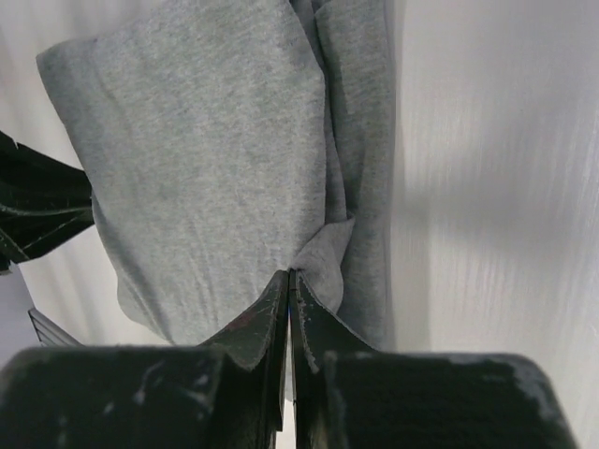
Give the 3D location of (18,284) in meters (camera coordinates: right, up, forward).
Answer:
(-0.572, -0.125, 0.724)

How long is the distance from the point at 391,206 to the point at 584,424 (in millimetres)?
119

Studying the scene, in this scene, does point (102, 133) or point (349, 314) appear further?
point (102, 133)

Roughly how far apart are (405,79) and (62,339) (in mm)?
713

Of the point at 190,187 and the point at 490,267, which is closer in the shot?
the point at 490,267

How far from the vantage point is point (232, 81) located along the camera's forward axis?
0.567 feet

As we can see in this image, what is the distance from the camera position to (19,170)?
9.84 inches

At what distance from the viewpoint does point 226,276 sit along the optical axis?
0.226m

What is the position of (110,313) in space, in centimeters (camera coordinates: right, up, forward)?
(-23.4, -11.1, 44.2)

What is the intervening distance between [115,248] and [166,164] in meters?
0.111

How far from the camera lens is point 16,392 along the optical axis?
3.0 cm

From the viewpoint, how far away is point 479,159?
5.48 inches

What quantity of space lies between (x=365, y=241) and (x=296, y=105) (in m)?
0.071

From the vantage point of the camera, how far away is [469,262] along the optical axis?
0.504 ft

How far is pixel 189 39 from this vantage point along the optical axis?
0.177m

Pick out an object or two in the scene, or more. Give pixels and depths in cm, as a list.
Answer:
- white table [487, 187]: 14.1 cm
- heather grey t-shirt [207, 140]: 20.0 cm

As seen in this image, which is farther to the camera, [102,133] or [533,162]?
[102,133]

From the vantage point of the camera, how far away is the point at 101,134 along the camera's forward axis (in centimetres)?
25.6
